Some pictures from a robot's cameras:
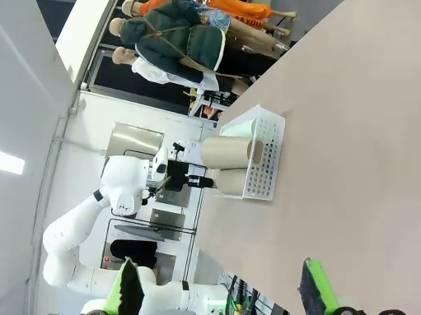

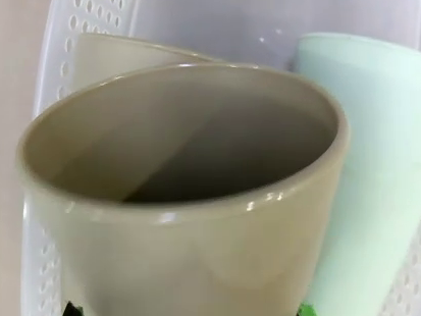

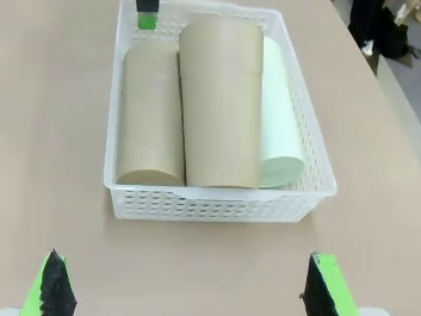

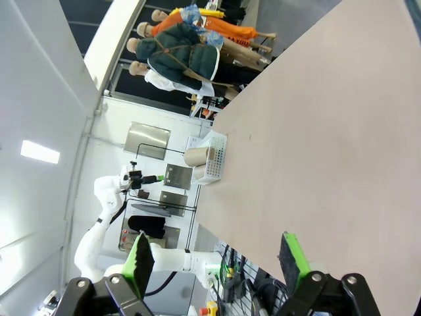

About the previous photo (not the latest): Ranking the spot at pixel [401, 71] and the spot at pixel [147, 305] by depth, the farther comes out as the spot at pixel [401, 71].
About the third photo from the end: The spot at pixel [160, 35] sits 0.7 feet from the camera.
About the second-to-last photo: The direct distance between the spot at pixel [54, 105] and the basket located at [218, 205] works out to 0.8 feet.
